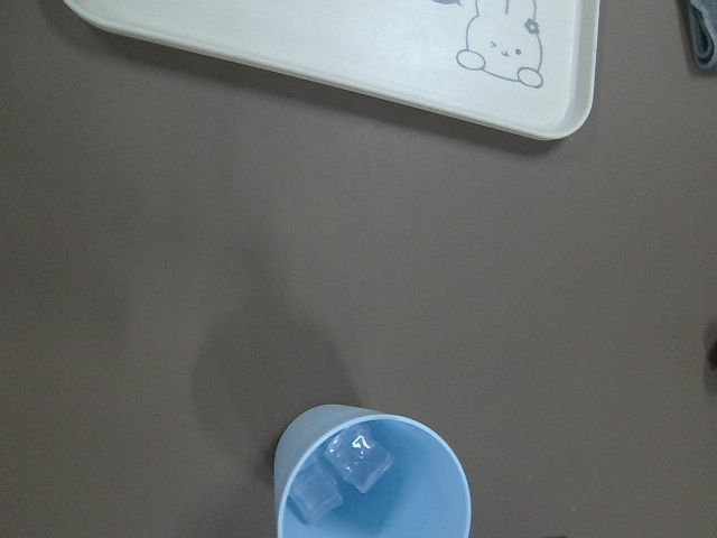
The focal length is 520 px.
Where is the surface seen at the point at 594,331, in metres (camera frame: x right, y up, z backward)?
(0.147, -0.037, -0.325)

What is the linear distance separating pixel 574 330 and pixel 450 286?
0.285 ft

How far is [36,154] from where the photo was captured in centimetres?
24.5

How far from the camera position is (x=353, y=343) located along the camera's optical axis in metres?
0.281

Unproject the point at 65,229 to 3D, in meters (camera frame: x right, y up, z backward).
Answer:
(-0.139, 0.020, -0.246)

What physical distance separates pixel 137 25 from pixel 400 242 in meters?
0.175

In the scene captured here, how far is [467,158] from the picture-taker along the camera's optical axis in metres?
0.309

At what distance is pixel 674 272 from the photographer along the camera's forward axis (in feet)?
1.138

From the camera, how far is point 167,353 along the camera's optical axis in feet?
0.835

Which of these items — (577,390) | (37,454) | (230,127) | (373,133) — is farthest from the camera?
(577,390)

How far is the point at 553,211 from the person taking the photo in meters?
0.324

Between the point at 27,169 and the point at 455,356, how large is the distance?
0.237 meters

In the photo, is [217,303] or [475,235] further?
[475,235]

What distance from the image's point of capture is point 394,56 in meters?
0.299

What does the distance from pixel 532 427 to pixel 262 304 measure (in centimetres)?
17.4

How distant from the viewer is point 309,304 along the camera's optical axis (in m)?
0.276

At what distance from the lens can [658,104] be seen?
354 mm

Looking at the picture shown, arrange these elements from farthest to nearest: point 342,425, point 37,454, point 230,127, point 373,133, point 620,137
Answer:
point 620,137
point 373,133
point 230,127
point 37,454
point 342,425

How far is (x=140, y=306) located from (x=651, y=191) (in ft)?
1.058

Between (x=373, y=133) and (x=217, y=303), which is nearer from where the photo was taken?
(x=217, y=303)

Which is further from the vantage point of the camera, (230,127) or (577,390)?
(577,390)

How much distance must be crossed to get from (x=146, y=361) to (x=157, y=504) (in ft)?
0.224

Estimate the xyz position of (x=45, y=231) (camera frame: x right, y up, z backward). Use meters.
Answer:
(-0.147, 0.019, -0.243)
